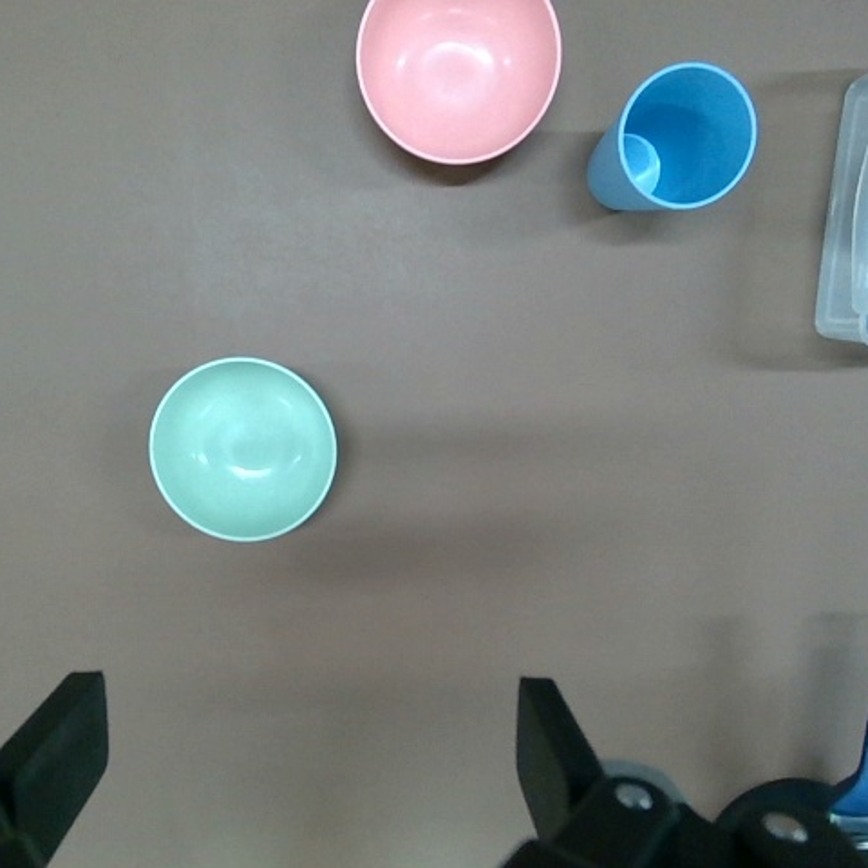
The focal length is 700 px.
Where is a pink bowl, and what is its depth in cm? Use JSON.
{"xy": [458, 73], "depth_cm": 49.4}
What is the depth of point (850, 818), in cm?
53.7
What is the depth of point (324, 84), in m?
0.509
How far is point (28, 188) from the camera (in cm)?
52.1
